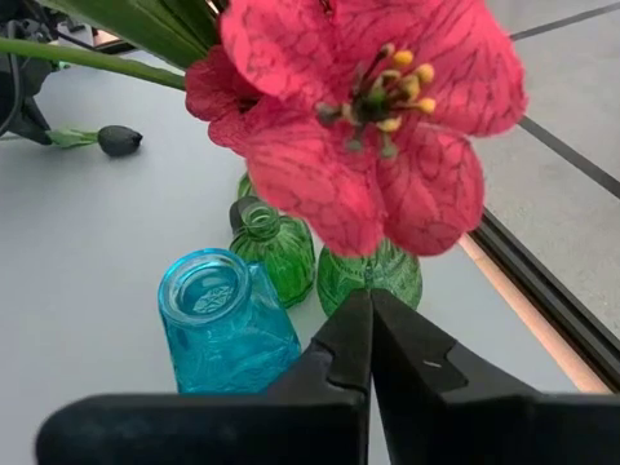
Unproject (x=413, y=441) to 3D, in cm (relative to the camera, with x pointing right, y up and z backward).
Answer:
(1.7, -3.5, -6.9)

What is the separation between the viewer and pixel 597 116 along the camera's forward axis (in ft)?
6.370

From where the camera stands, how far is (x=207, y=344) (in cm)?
21.3

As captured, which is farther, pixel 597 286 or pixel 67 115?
pixel 597 286

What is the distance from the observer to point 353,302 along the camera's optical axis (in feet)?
0.314

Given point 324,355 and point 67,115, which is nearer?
point 324,355

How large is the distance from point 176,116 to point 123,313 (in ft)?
0.937

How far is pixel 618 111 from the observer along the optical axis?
1.957m

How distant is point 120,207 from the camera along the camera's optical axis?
0.445m

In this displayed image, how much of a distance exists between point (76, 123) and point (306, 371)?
597mm

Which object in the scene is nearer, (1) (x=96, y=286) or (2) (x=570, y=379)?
(2) (x=570, y=379)

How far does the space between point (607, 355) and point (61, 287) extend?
445 mm

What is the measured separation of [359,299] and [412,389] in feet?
0.106

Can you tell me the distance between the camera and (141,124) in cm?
53.9

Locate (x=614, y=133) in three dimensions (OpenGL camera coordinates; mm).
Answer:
(1412, 459, -1855)

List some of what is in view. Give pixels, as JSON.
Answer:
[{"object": "red blossom", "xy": [361, 110]}]

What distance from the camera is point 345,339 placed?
0.250 feet

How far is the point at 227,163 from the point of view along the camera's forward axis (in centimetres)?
47.6
